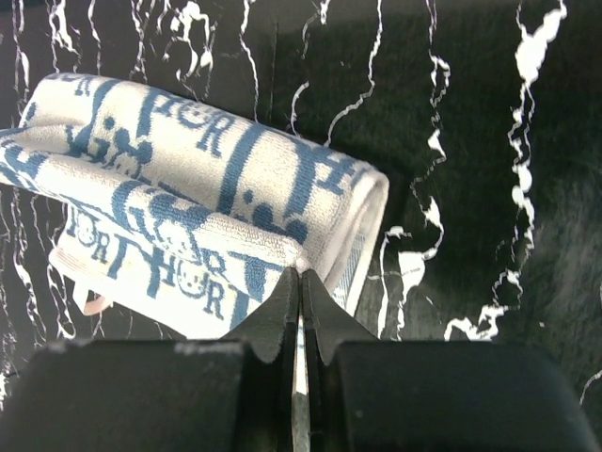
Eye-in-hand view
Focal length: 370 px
Is the spot at (514, 272) more than 7 cm from where the picture was taken? (yes/no)
=> yes
Taking the spot at (392, 92) as the closer one, how much farther is the spot at (160, 332) (centimetres)?
=> Around 9.8 cm deeper.
depth from camera for the spot at (448, 267)
[centimetres]
=> About 17.9 cm.
Depth reading at the spot at (158, 69) (centimetres)?
=> It's roughly 24.3 cm from the lens.
More than 70 cm between the camera and the spot at (52, 315)? (yes/no)
=> no
Give the depth of the spot at (449, 148) relative to the camera. [centimetres]
=> Its depth is about 17.2 cm.
